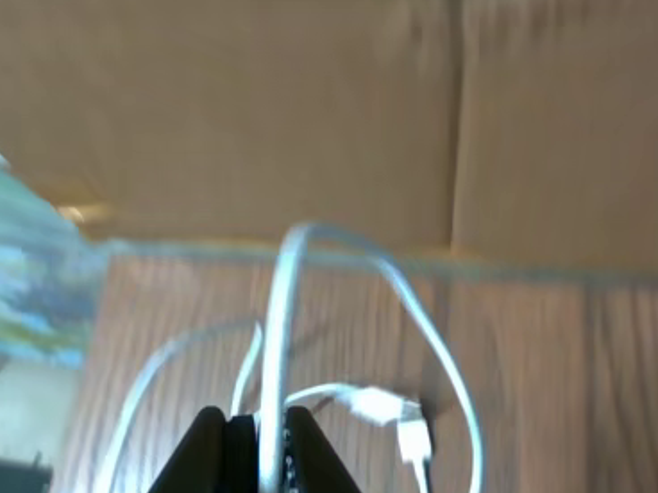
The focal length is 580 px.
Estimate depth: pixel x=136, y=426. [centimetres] 30.3
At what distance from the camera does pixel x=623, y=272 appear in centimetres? 29.2
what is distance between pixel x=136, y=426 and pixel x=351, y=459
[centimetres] 11.5
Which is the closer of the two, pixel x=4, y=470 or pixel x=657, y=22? pixel x=657, y=22
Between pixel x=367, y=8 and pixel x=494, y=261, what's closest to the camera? pixel x=367, y=8
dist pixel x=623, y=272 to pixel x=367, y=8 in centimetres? 20.5
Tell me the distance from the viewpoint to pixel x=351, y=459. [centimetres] 28.3
